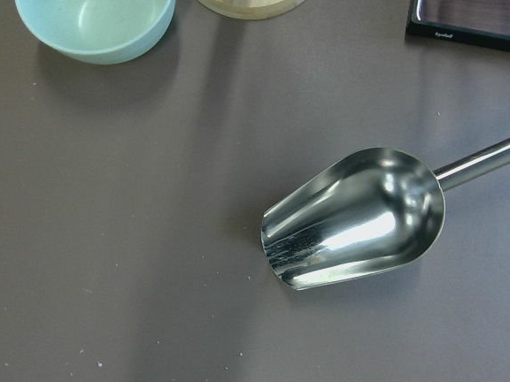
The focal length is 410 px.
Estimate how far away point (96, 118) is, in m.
0.38
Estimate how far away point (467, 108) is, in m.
0.37
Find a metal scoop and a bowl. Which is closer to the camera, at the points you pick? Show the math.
Metal scoop: pixel (368, 216), depth ≈ 33.2 cm
Bowl: pixel (96, 30), depth ≈ 38.1 cm
Compare the depths: 33.2 < 38.1
Closer: metal scoop
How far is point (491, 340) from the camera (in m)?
0.34
